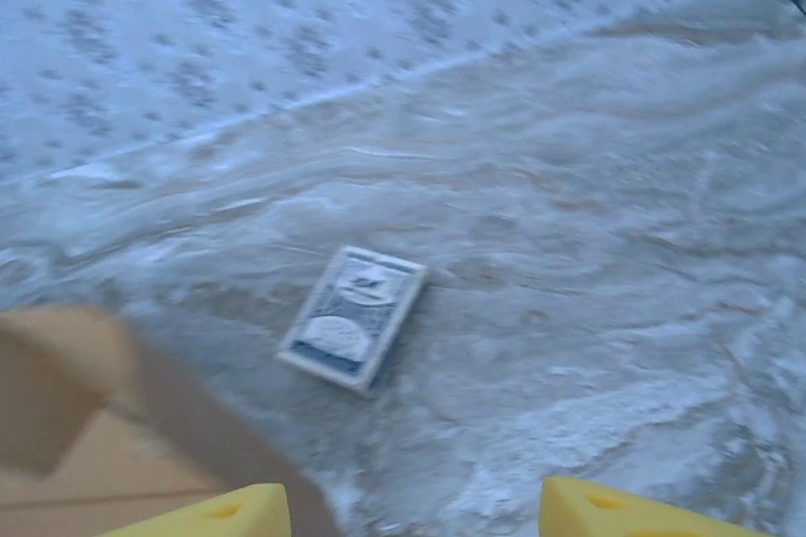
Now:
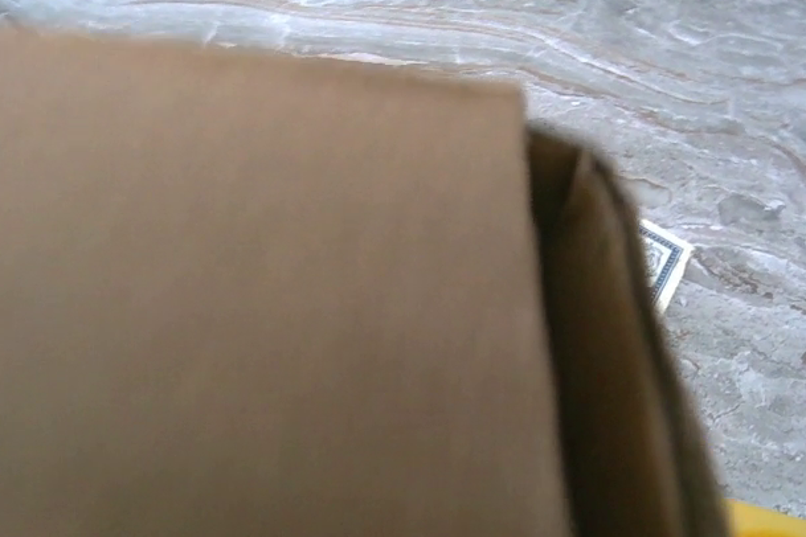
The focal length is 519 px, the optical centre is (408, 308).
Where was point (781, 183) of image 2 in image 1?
[519, 197]
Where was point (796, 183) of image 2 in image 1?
[530, 193]
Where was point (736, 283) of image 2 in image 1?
[479, 280]
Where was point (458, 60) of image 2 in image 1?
[299, 184]
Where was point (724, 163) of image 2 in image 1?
[478, 196]
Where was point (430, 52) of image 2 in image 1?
[282, 185]
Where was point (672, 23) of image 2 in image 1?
[449, 104]
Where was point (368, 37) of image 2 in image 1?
[245, 188]
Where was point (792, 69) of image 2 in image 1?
[537, 108]
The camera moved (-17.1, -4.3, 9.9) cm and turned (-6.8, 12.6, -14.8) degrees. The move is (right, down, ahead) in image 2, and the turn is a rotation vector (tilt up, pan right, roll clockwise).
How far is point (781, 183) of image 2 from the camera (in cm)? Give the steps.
Same point in image 1: (519, 197)
Lens distortion: small
With the camera's turn undone = (519, 197) rotated by (6.8, -12.6, 14.8) degrees = (438, 153)
Shift in x = 438 - 781 = -343 px
Pixels from centre = 438 - 408 = 30 px
Depth = (focal length * move right - pixels from centre * move ahead) / shift = (519 * (-17.1) - 30 * 9.9) / (-343) = (-8874.9 - 297) / (-343) = -9171.9 / (-343) = 26.7 cm
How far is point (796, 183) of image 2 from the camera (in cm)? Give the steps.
Same point in image 1: (530, 193)
Lens distortion: small
With the camera's turn undone = (530, 193) rotated by (6.8, -12.6, 14.8) degrees = (450, 153)
Shift in x = 450 - 796 = -346 px
Pixels from centre = 450 - 408 = 42 px
Depth = (focal length * move right - pixels from centre * move ahead) / shift = (519 * (-17.1) - 42 * 9.9) / (-346) = (-8874.9 - 415.8) / (-346) = -9290.7 / (-346) = 26.9 cm
